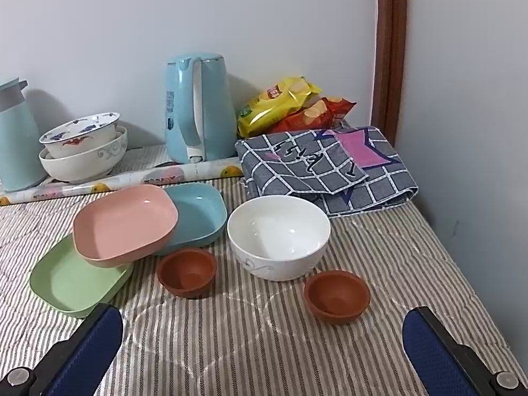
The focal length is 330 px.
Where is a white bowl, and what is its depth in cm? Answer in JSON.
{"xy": [278, 235], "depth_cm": 43.2}
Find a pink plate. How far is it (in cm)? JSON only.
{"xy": [127, 225], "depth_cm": 43.3}
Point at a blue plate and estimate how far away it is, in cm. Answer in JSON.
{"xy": [198, 201], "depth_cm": 51.4}
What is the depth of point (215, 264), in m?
0.381
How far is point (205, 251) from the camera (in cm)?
40.1
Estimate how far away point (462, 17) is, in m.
0.417
